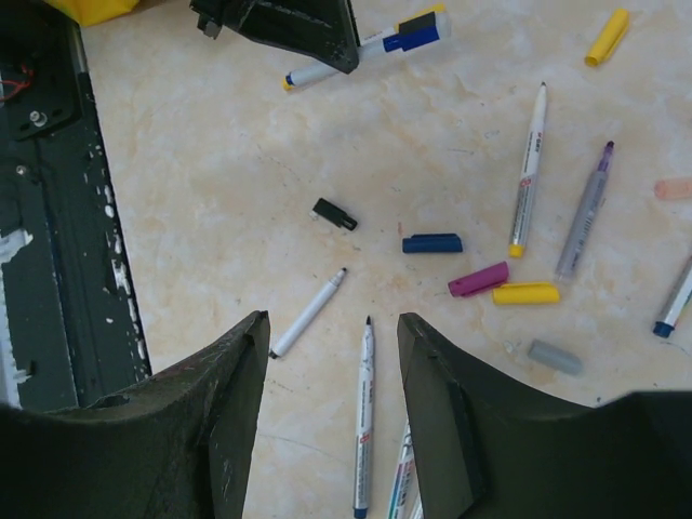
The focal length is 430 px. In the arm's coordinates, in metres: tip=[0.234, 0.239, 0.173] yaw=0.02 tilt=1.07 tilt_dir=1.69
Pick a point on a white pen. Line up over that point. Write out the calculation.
White pen: at (328, 291)
Going straight down, the gripper lands at: (374, 332)
Error right in the picture ≈ -0.034 m
Error up in the picture ≈ 0.030 m
Picture right, in the arm's axes = (cos(yaw), sin(yaw)) = (cos(0.02), sin(0.02)) = (1.000, 0.020)
Picture up, in the arm's axes = (-sin(yaw), cos(yaw)) = (-0.020, 1.000)
Move = error right × picture right + error up × picture up = -0.034 × (1.000, 0.020) + 0.030 × (-0.020, 1.000) = (-0.035, 0.029) m
New position = tip + move = (0.234, 0.239) + (-0.035, 0.029) = (0.199, 0.268) m
Distance to move = √((-0.035)² + 0.029²) = 0.045 m
Lined up already (within 0.02 m)? 0.045 ≥ 0.02, so no
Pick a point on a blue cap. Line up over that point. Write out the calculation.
Blue cap: at (448, 242)
Going straight down, the gripper lands at: (374, 332)
Error right in the picture ≈ 0.052 m
Error up in the picture ≈ 0.062 m
Picture right, in the arm's axes = (cos(yaw), sin(yaw)) = (cos(0.02), sin(0.02)) = (1.000, 0.020)
Picture up, in the arm's axes = (-sin(yaw), cos(yaw)) = (-0.020, 1.000)
Move = error right × picture right + error up × picture up = 0.052 × (1.000, 0.020) + 0.062 × (-0.020, 1.000) = (0.051, 0.063) m
New position = tip + move = (0.234, 0.239) + (0.051, 0.063) = (0.285, 0.302) m
Distance to move = √(0.051² + 0.063²) = 0.081 m
Lined up already (within 0.02 m)? 0.081 ≥ 0.02, so no
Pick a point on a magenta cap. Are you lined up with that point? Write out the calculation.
Magenta cap: at (493, 276)
Going straight down, the gripper lands at: (374, 332)
Error right in the picture ≈ 0.082 m
Error up in the picture ≈ 0.037 m
Picture right, in the arm's axes = (cos(yaw), sin(yaw)) = (cos(0.02), sin(0.02)) = (1.000, 0.020)
Picture up, in the arm's axes = (-sin(yaw), cos(yaw)) = (-0.020, 1.000)
Move = error right × picture right + error up × picture up = 0.082 × (1.000, 0.020) + 0.037 × (-0.020, 1.000) = (0.081, 0.039) m
New position = tip + move = (0.234, 0.239) + (0.081, 0.039) = (0.315, 0.278) m
Distance to move = √(0.081² + 0.039²) = 0.090 m
Lined up (within 0.02 m)? 0.090 ≥ 0.02, so no
